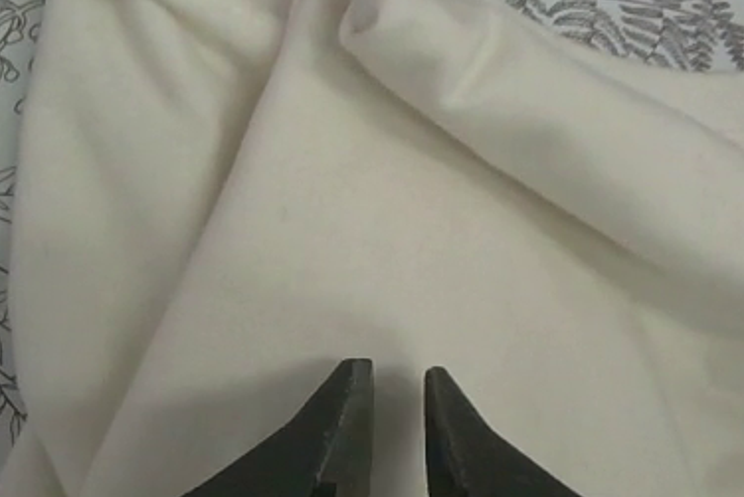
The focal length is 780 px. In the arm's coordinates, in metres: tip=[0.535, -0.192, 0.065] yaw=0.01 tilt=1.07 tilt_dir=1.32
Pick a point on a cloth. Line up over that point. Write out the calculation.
Cloth: pixel (307, 153)
Spot straight below the gripper: (367, 382)
Offset right in the image ≈ -0.015 m
Offset up in the image ≈ 0.047 m
Image right, in the arm's axes = (cos(yaw), sin(yaw)) = (cos(0.01), sin(0.01)) = (1.000, 0.010)
Image up, in the arm's axes = (-sin(yaw), cos(yaw)) = (-0.010, 1.000)
Move = offset right * image right + offset up * image up = -0.015 * (1.000, 0.010) + 0.047 * (-0.010, 1.000) = (-0.015, 0.047) m
Target = tip + move = (0.535, -0.192) + (-0.015, 0.047) = (0.520, -0.145) m
Length of the move = sqrt((-0.015)^2 + 0.047^2) = 0.049 m
Already lined up (within 0.02 m)? 0.049 >= 0.02, so no
